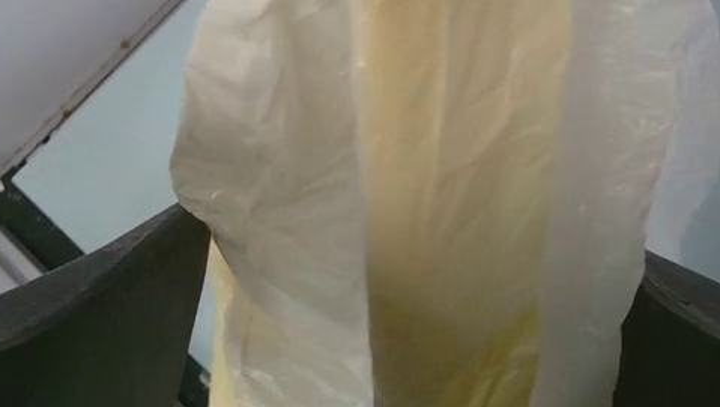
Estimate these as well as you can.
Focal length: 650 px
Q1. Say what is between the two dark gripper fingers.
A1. a whitish and yellowish plastic bag

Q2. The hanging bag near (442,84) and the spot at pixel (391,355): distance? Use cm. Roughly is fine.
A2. 5 centimeters.

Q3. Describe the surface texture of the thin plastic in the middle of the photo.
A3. wrinkled and slightly shiny

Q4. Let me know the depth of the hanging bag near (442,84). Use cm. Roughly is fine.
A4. 9 centimeters.

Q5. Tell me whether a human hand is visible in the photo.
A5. No, there is no human hand in view.

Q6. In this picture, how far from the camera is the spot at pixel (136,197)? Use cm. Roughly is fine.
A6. 56 centimeters.

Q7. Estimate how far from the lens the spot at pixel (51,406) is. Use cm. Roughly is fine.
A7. 8 centimeters.

